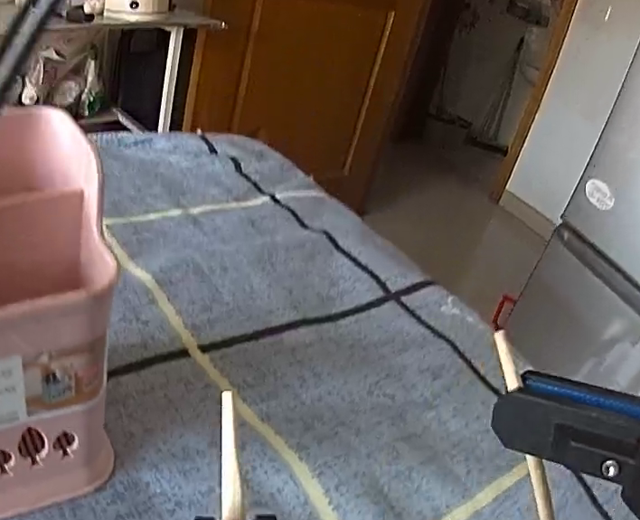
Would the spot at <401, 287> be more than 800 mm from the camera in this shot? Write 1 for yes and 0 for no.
0
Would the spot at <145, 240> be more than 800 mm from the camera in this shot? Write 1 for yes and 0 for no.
0
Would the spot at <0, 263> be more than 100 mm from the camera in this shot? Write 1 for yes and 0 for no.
1
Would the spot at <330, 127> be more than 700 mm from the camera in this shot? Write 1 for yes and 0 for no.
1
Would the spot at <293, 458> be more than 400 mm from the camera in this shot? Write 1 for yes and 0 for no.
0
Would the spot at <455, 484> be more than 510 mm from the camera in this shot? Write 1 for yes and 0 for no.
0
